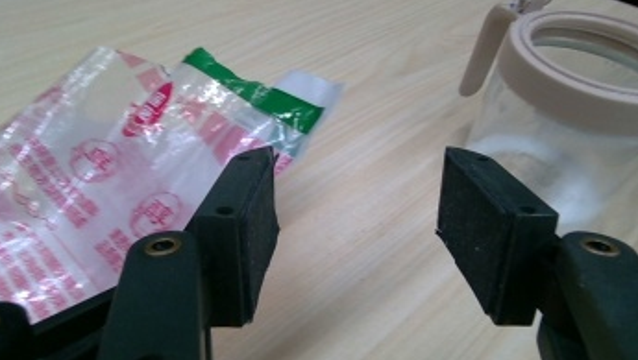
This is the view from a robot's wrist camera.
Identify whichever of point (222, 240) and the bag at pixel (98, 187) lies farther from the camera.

It's the bag at pixel (98, 187).

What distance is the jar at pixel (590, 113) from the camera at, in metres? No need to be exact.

0.15 metres from the camera.

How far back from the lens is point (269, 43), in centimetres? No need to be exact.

34 centimetres.

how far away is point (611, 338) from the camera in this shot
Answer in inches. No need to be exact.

It's about 2 inches away.

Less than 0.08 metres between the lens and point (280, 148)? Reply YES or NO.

NO

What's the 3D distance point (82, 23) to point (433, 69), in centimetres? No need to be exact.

It's about 31 centimetres.

